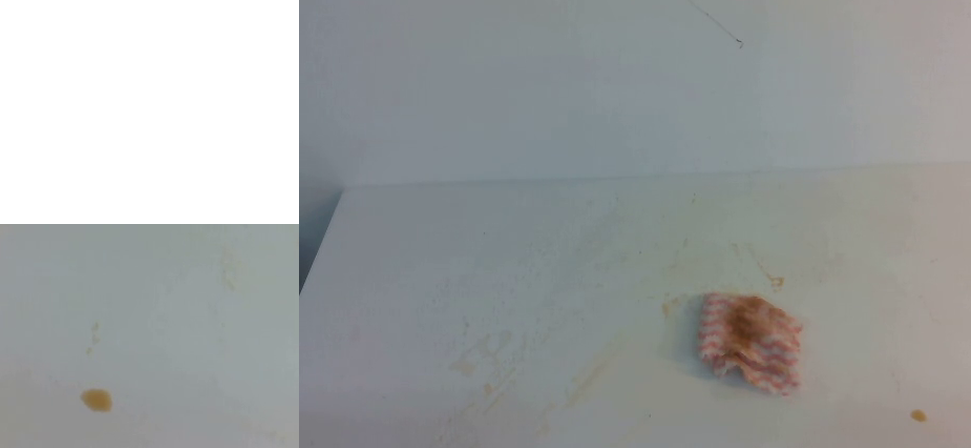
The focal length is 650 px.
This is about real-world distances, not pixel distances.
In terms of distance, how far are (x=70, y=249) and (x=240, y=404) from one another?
0.434 feet

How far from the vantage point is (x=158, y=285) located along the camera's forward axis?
359 millimetres

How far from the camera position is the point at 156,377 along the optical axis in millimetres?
311

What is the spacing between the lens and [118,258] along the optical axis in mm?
369

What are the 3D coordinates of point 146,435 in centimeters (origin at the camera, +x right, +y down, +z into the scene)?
(-0.1, 4.3, 28.7)

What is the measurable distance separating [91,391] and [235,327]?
0.297 ft

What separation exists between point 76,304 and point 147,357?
0.160 feet

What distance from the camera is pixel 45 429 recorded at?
0.921 feet

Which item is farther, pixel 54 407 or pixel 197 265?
pixel 197 265

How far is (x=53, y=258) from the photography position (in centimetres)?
35.9

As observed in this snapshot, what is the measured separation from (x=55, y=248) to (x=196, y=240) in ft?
0.285

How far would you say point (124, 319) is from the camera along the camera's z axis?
33.4cm

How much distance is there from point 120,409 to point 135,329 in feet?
0.169

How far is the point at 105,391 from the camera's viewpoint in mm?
300

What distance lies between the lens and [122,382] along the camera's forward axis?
305 mm

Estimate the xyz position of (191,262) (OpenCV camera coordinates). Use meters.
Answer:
(0.024, -0.043, 0.379)

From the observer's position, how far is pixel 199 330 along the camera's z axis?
0.339 metres

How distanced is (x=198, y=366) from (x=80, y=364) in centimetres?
5.8

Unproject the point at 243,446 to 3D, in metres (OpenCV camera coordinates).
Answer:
(0.042, 0.049, 0.292)
